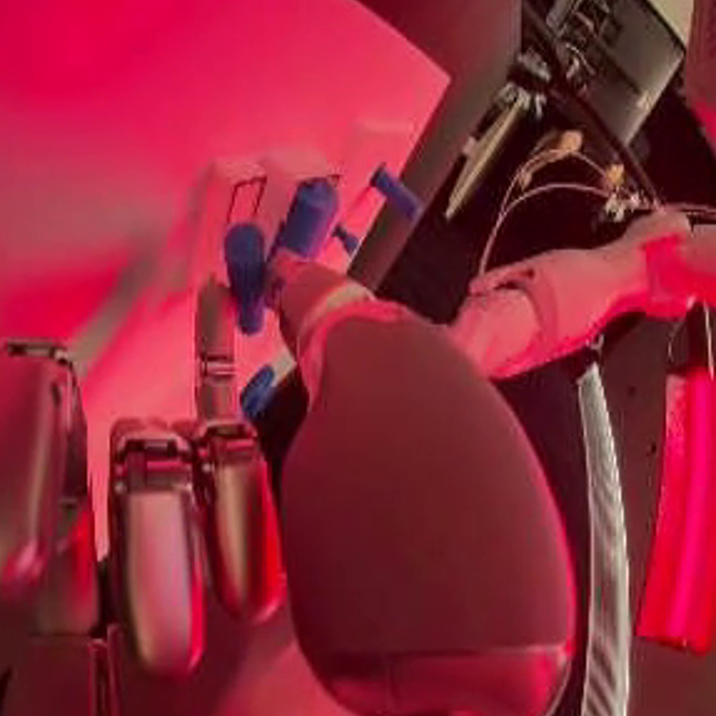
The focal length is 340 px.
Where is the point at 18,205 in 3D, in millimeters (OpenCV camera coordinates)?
(-82, -34, 52)

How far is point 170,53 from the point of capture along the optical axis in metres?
0.069

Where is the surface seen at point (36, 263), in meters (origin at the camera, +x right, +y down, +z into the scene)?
(-0.089, -0.024, 0.065)

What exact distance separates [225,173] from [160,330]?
7.2 centimetres

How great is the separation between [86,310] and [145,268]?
0.089 feet

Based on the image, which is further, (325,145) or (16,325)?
(325,145)

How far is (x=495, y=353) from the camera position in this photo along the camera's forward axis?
1.265 ft

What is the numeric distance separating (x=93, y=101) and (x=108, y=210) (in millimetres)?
31

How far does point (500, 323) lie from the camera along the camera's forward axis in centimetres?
39.0

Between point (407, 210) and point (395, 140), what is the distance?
55mm

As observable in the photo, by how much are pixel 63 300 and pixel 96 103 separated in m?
0.054

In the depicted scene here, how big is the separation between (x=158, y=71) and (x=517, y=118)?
1.783 m

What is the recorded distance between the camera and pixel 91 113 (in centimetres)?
5.9

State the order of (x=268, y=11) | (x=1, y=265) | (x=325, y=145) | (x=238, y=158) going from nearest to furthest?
(x=1, y=265), (x=268, y=11), (x=238, y=158), (x=325, y=145)

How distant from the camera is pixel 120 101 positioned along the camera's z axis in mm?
65

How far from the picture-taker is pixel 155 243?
0.354 feet

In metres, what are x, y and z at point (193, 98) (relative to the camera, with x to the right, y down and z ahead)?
(-0.048, -0.067, 0.086)

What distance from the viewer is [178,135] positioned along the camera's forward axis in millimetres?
89

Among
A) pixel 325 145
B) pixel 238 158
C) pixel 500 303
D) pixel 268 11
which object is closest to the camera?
pixel 268 11

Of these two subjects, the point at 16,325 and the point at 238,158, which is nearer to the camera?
the point at 16,325

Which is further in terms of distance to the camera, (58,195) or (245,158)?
(245,158)

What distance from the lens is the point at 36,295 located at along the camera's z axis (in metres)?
0.069

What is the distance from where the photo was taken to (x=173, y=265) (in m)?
0.124
